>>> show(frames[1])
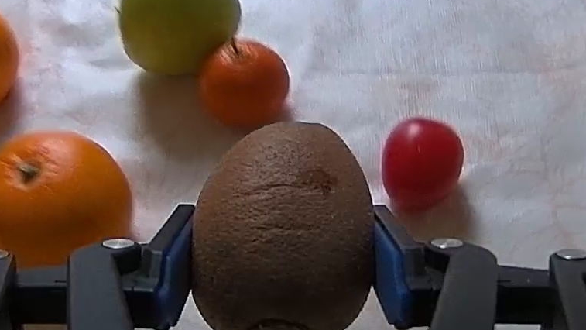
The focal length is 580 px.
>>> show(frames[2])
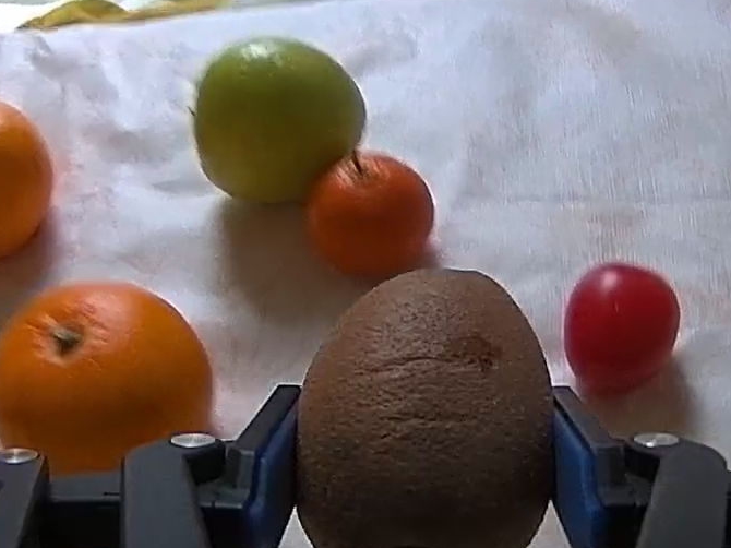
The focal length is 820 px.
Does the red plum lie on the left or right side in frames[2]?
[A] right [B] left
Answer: [A]
